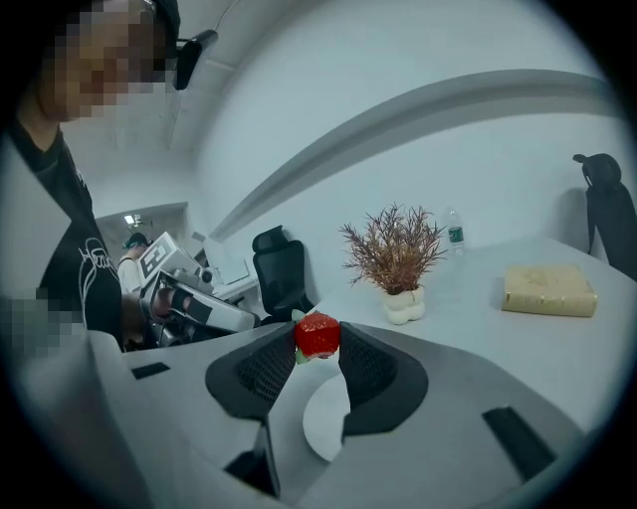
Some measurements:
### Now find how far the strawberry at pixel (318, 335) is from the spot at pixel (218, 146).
2.071 m

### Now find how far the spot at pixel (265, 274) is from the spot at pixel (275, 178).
0.782 m

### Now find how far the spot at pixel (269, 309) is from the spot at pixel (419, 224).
1.256 m

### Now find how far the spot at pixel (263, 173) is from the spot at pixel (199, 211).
1.870 m

